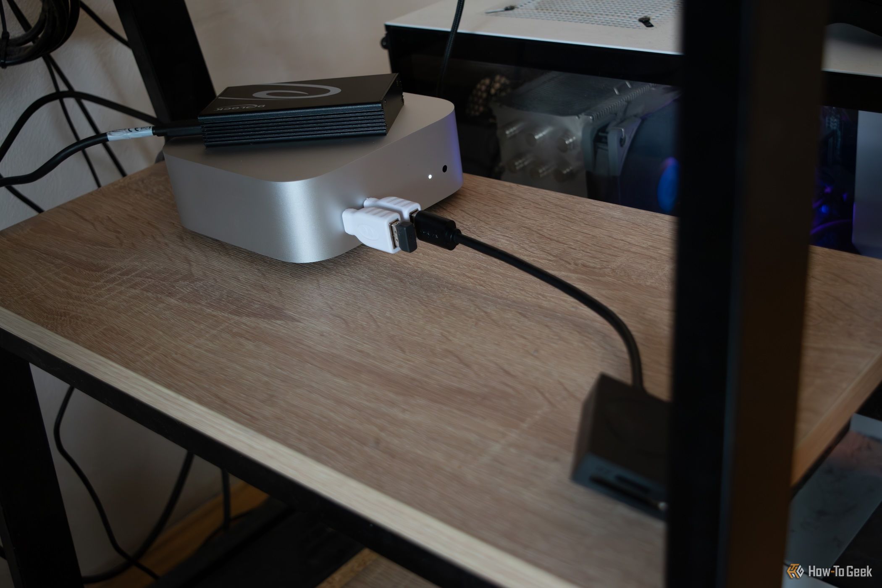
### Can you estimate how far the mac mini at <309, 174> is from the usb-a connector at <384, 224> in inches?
1.8 inches

